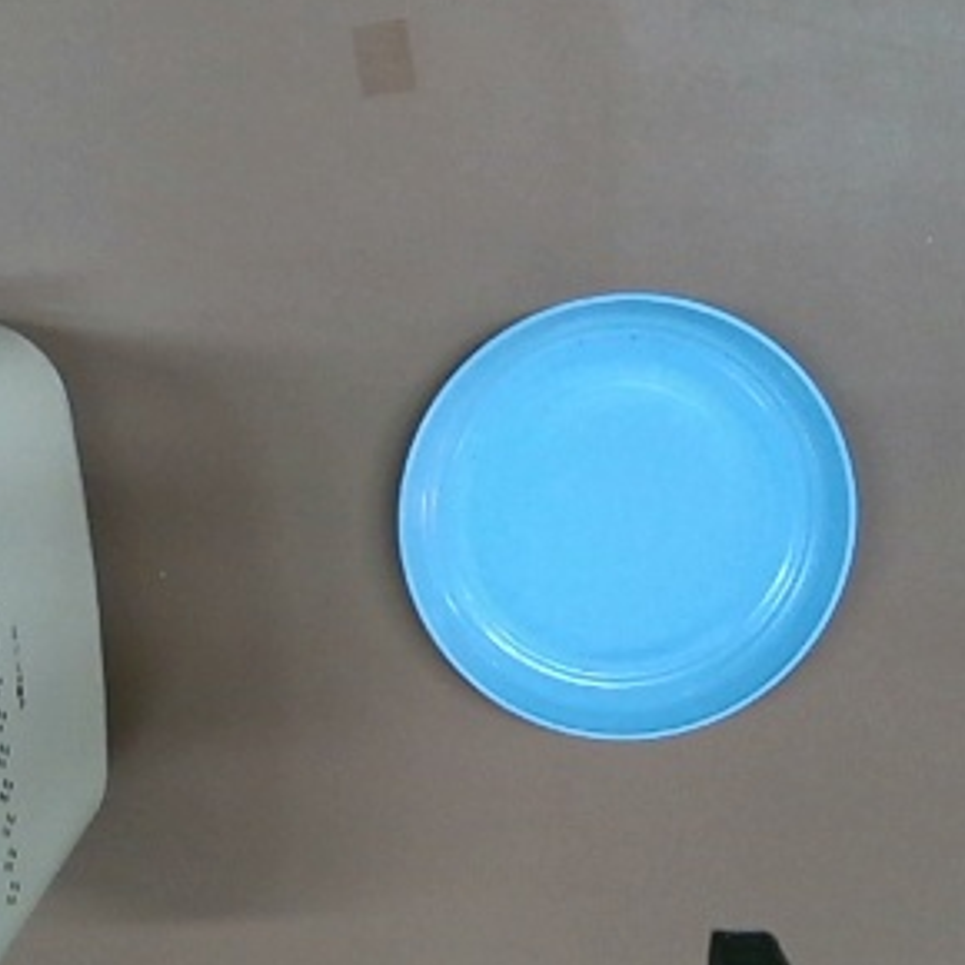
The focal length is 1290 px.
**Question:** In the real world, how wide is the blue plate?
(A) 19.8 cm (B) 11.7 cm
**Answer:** (A)

